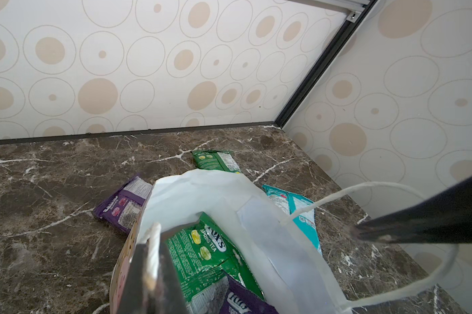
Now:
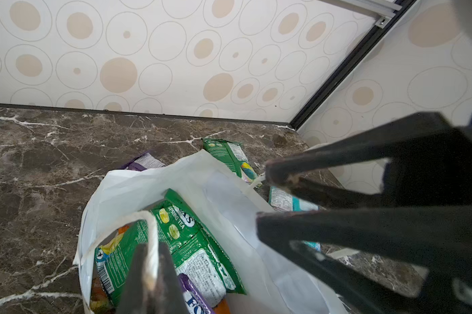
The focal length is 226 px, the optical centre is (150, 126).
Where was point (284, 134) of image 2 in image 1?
[271, 135]
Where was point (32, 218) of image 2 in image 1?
[15, 274]
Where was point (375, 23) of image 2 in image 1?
[346, 18]
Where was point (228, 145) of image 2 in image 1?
[218, 155]
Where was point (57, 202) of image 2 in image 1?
[42, 250]
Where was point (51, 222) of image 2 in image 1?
[37, 274]
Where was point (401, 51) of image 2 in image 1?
[373, 43]
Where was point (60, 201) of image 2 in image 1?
[45, 248]
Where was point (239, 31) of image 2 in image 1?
[218, 38]
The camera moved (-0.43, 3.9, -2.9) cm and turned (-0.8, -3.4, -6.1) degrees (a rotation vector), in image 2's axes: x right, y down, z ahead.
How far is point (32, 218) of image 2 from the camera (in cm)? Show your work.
Match in image 1: (15, 274)
Lens distortion: small, but non-square pixels can throw off triangulation
Depth by eye ≈ 40.8 cm
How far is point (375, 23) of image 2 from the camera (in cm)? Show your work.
Match in image 1: (346, 18)
Lens distortion: small, but non-square pixels can throw off triangulation
Depth by eye ≈ 70.0 cm
